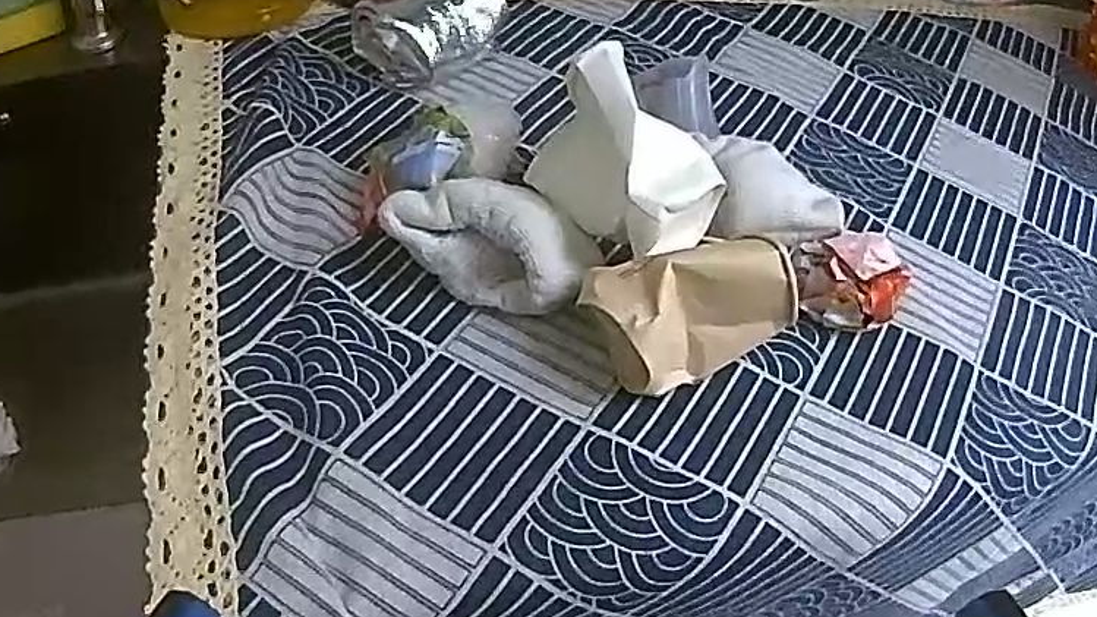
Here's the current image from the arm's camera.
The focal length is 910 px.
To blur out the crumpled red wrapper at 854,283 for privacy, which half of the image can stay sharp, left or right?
Left.
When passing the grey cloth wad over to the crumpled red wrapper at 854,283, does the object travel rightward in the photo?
Yes.
